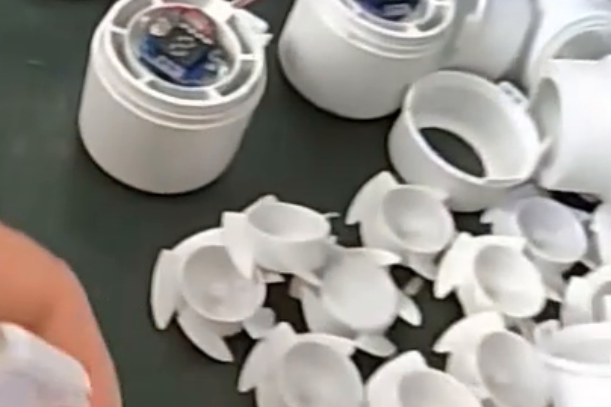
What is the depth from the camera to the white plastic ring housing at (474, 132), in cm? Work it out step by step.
Opposite edges: (387, 144), (542, 144)
Physical size parallel to the image plane ≈ 6.2 cm
Apparent size = 542 - 387 = 155 px
Focal length ≈ 890 px
Distance from the camera = focal length × physical size / apparent size = 890 × 6.2 / 155 = 35.6 cm
